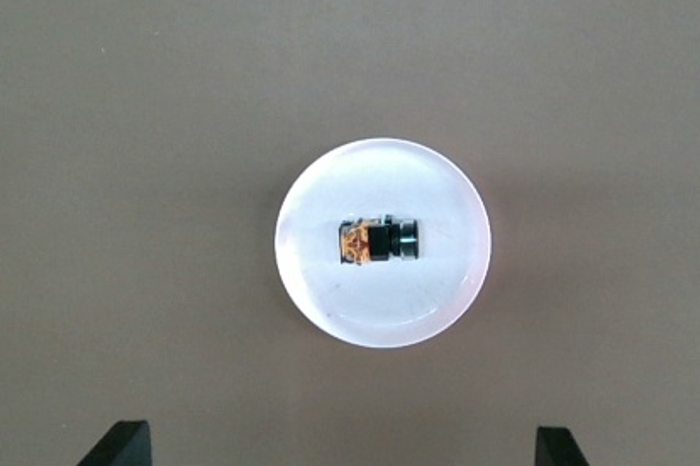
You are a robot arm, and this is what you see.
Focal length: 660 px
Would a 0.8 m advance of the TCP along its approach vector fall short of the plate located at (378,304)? No.
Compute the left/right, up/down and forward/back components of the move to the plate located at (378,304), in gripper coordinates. Right by 0.002 m; down by 0.079 m; forward by 0.419 m.
